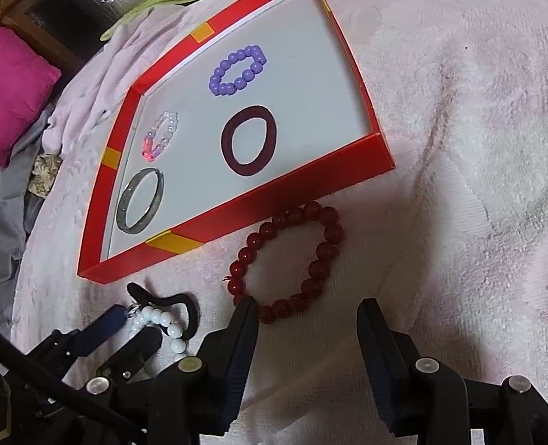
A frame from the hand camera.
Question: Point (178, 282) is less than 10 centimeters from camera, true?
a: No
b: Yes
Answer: a

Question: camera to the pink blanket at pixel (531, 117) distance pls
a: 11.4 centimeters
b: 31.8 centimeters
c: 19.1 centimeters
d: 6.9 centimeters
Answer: a

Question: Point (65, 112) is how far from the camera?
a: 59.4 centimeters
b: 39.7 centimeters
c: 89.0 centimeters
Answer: a

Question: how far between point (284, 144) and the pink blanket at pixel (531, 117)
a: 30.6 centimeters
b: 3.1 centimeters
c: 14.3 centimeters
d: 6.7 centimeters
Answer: c

